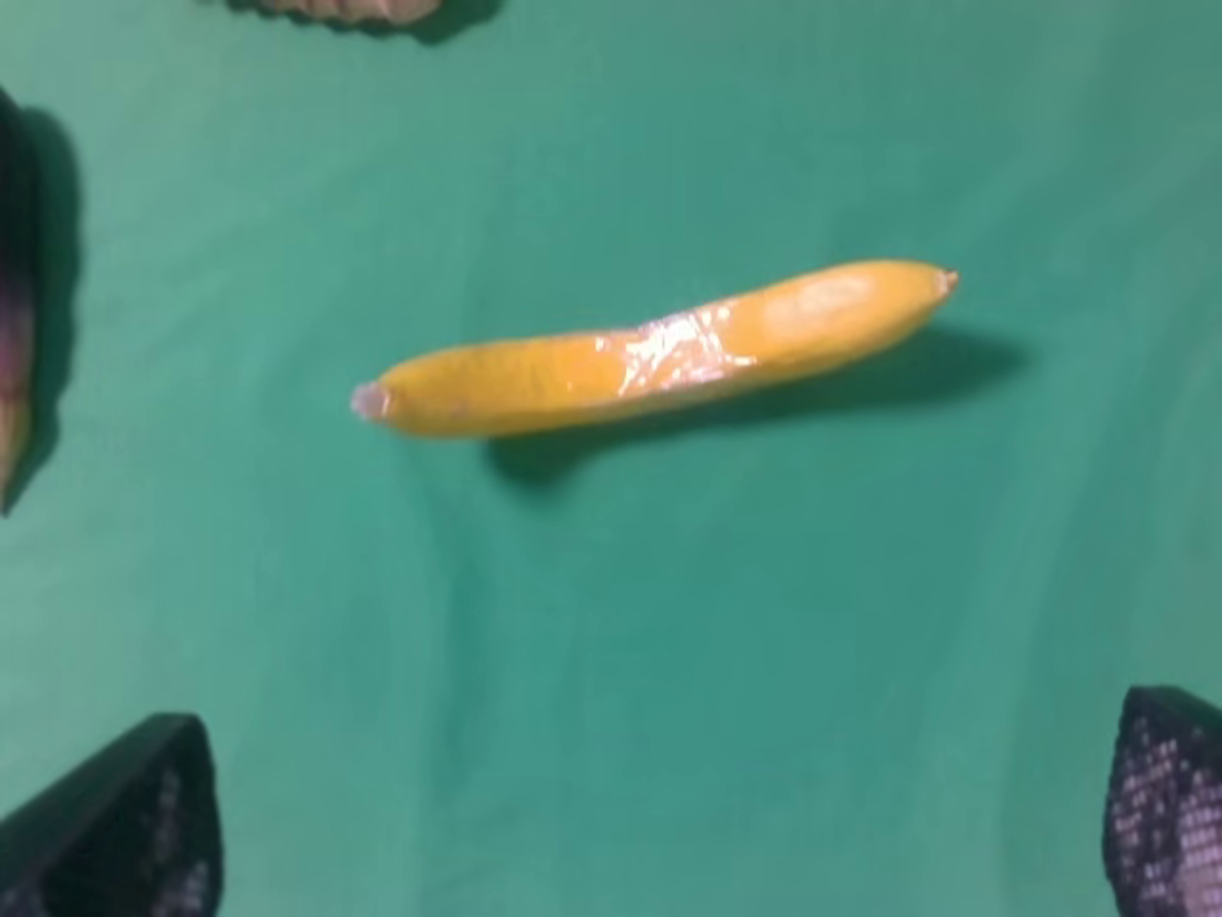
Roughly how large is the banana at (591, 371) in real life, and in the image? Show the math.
True span ≈ 18.2 cm
Edges: (367, 420), (949, 295)
Span in pixels = sqrt((949 - 367)^2 + (420 - 295)^2) = 595 px
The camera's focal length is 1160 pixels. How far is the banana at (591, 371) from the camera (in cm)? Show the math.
Depth = focal length * true span / span in pixels = 1160 * 18.2 / 595 = 35.5 cm
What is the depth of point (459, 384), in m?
0.374
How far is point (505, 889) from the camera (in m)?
0.393
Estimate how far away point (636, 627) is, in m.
0.399
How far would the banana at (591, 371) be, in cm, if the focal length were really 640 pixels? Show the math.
Depth = focal length * true span / span in pixels = 640 * 18.2 / 595 = 19.6 cm
